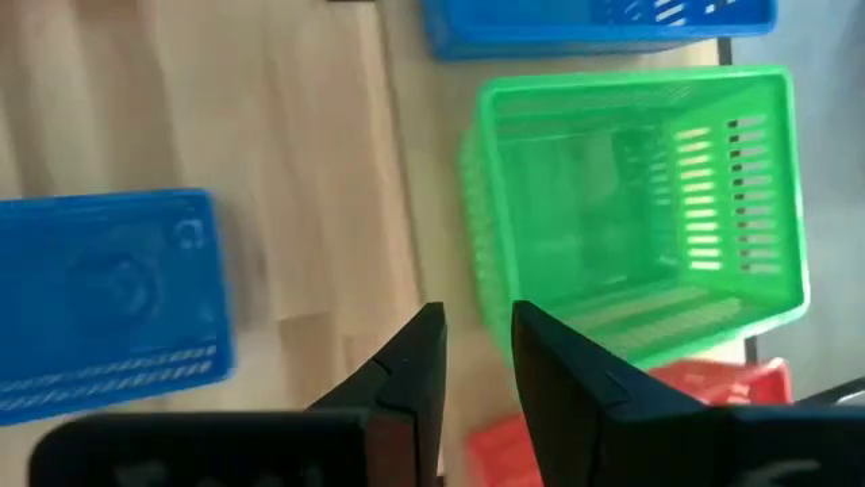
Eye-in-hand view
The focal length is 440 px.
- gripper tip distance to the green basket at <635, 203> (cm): 16.7
